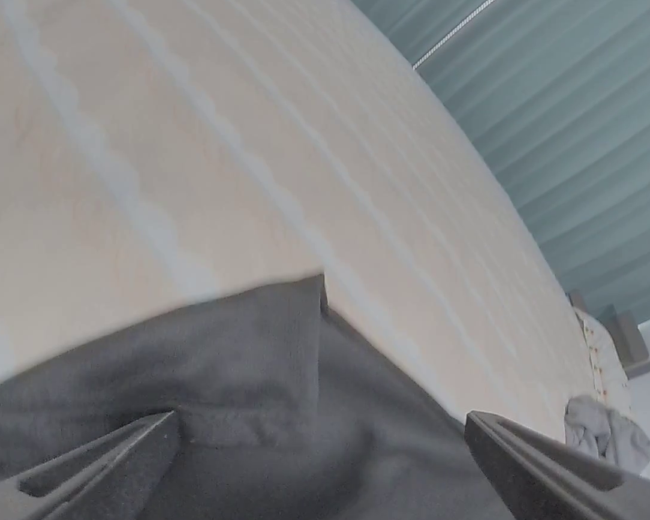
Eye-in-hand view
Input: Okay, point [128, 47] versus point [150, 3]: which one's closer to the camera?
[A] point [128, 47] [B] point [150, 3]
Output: [A]
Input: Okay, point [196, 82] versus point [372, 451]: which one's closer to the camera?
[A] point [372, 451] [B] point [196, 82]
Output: [A]
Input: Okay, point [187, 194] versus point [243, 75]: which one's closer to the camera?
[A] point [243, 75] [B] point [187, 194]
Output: [B]
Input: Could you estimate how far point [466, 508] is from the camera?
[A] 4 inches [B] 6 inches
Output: [B]
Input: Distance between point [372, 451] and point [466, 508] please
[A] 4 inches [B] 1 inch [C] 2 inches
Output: [A]
